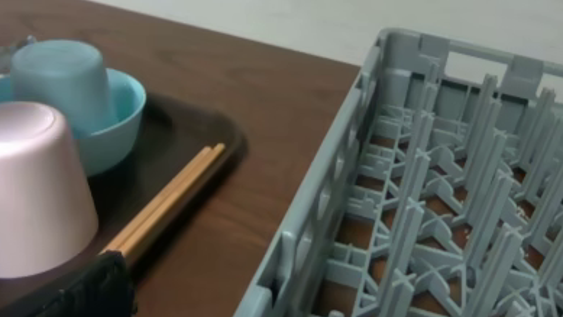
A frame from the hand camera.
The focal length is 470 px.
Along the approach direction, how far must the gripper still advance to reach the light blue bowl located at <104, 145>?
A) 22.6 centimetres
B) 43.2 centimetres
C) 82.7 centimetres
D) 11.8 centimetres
A) 22.6 centimetres
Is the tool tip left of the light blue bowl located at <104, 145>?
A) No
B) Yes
A) No
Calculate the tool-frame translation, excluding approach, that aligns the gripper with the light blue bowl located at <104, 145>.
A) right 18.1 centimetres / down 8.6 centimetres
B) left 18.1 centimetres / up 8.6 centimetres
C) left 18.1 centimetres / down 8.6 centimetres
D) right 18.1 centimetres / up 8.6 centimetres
C) left 18.1 centimetres / down 8.6 centimetres
